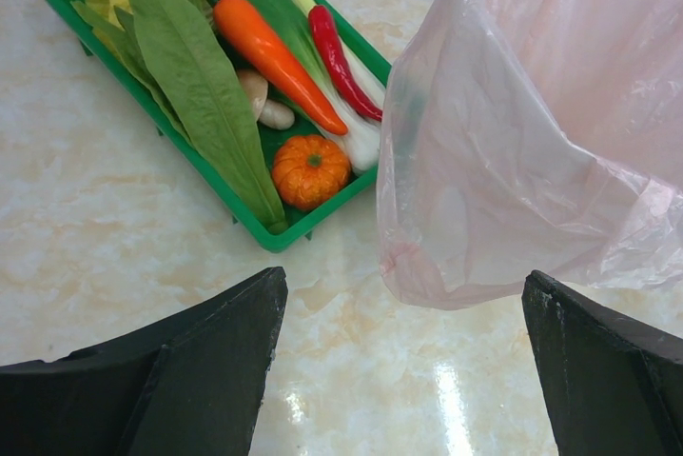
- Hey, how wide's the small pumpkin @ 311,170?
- approximately 77 mm
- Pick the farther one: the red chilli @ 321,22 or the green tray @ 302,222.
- the red chilli
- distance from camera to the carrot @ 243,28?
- approximately 391 mm
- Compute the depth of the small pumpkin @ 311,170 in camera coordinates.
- approximately 401 mm
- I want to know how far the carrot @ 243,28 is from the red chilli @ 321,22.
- approximately 81 mm
